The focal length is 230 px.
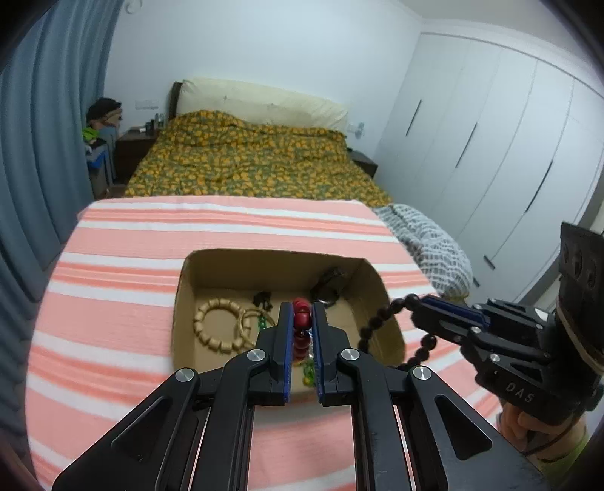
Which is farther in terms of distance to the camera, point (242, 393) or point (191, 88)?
point (191, 88)

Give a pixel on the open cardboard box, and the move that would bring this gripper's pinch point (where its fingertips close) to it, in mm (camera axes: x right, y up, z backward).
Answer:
(181,302), offset (-152, -32, -136)

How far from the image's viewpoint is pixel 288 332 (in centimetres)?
9.5

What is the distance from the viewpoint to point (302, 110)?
1942 mm

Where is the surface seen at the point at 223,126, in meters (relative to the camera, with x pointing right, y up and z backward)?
(-0.623, 1.000, -1.630)

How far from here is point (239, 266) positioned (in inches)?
13.47

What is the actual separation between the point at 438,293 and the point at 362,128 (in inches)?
91.18

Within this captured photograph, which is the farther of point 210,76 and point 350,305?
point 210,76

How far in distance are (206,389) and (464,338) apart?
0.462 feet

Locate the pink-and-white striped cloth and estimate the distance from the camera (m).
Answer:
(113, 264), 0.336 m

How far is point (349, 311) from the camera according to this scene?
41.0 centimetres

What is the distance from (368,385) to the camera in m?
0.063

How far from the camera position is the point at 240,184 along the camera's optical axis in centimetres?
125.9

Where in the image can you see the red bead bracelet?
[301, 328]

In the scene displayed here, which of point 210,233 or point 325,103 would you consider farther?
point 325,103

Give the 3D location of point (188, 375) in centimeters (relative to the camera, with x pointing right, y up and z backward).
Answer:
(-3.9, -4.3, -6.6)

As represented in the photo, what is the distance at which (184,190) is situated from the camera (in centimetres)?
107.2

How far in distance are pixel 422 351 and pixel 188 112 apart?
2.122m

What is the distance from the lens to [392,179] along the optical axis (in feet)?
8.091

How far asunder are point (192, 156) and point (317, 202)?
1200mm
